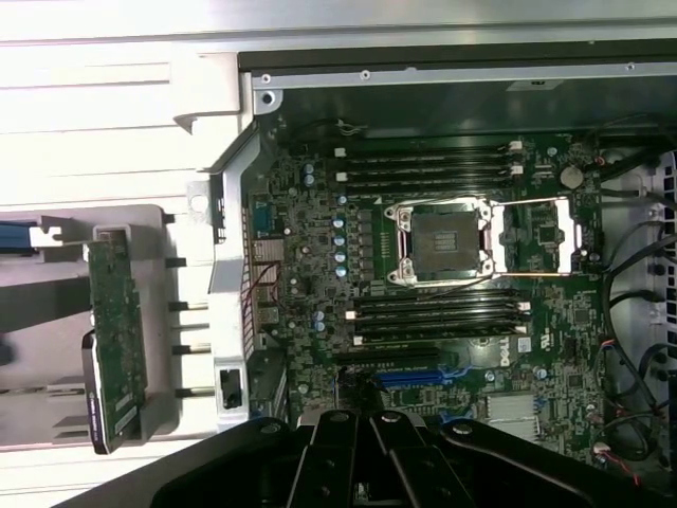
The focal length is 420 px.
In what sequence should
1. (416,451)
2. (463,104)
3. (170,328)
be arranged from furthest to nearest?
(170,328), (463,104), (416,451)

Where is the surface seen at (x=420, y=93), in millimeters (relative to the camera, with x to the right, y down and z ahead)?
(47, -93, 233)

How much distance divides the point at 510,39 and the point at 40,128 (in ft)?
1.41

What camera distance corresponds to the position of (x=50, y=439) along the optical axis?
0.37m

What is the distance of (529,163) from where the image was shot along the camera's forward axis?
36.1 centimetres

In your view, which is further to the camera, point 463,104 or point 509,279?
point 509,279

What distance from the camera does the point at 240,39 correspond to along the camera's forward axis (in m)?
0.37

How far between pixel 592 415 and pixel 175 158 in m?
0.44

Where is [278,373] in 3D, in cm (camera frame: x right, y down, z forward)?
(-4.4, 8.5, 31.1)

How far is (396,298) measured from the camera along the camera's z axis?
14.17 inches

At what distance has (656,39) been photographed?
0.691 ft

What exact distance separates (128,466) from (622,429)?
45.0cm

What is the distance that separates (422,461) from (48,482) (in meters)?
0.44

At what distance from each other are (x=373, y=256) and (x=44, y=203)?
29.9 centimetres

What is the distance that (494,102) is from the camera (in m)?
0.27

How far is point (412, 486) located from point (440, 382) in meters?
0.30

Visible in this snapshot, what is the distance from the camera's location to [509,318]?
358 mm

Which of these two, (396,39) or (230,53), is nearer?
(230,53)

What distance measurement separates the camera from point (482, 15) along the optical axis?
37.0 cm

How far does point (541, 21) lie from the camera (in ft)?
1.22

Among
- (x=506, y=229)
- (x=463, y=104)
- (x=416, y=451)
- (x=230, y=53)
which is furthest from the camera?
(x=506, y=229)

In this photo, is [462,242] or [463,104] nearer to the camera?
[463,104]

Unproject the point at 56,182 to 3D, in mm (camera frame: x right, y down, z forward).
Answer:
(-253, -69, 371)
